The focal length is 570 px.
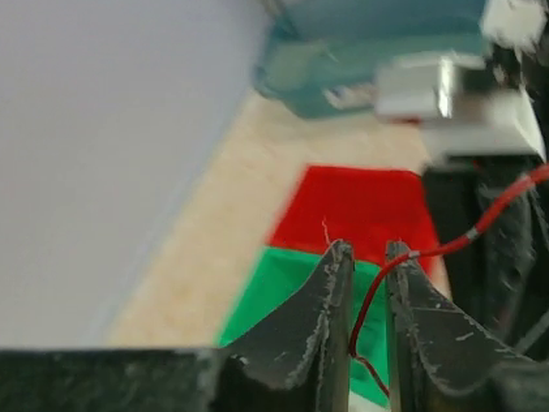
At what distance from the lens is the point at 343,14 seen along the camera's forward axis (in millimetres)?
948

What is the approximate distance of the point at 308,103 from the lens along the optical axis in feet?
2.723

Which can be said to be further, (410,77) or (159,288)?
(159,288)

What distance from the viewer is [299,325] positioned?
94mm

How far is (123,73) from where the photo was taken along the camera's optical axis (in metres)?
0.822

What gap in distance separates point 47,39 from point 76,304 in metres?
0.341

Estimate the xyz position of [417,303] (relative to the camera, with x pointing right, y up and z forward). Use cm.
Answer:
(2.5, -1.7, 9.7)

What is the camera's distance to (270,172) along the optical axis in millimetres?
837

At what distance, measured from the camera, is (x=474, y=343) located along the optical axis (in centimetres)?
8.0

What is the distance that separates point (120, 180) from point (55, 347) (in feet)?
0.763

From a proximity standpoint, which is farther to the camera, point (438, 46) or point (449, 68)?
point (438, 46)

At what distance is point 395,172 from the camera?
620 millimetres

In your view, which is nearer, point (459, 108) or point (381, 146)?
point (459, 108)

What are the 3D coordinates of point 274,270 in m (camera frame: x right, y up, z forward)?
(0.003, -0.071, 0.641)

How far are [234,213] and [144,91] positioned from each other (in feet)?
0.733

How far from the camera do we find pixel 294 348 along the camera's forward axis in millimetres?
84

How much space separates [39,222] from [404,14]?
0.618m
